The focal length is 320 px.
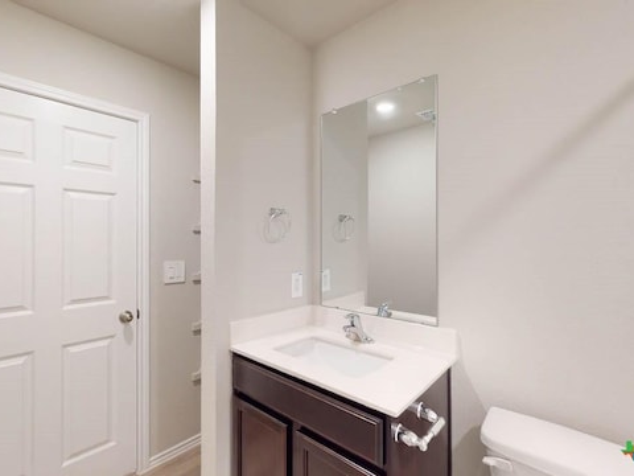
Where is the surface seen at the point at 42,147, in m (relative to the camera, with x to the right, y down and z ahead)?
(-1.39, -0.46, 1.55)

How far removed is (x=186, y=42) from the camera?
1.81 meters

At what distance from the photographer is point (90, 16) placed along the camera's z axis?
61.8 inches

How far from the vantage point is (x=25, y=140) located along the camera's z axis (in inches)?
59.1

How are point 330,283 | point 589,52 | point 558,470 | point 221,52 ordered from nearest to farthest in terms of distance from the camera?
1. point 558,470
2. point 589,52
3. point 221,52
4. point 330,283

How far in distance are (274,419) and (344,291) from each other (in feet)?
2.48

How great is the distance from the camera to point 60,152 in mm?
1608

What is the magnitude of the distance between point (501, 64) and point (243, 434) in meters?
1.85

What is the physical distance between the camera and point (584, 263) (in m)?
1.11

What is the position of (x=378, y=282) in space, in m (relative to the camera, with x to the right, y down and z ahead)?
(0.31, 0.23, 1.67)

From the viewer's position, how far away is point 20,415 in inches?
58.0

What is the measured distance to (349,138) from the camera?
5.85ft

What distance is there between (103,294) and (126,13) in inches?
58.2

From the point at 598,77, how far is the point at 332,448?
150 centimetres

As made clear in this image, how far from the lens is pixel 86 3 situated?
1478 millimetres

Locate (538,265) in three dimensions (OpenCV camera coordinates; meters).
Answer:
(0.79, 0.10, 1.19)

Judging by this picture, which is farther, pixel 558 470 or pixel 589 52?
pixel 589 52

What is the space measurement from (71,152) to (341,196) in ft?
4.84

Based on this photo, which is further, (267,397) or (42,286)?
(42,286)

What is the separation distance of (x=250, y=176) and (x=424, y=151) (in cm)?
82

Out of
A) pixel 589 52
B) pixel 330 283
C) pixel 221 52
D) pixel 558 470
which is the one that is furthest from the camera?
pixel 330 283

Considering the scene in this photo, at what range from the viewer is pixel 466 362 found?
4.42 ft

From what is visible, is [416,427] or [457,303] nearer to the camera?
[416,427]
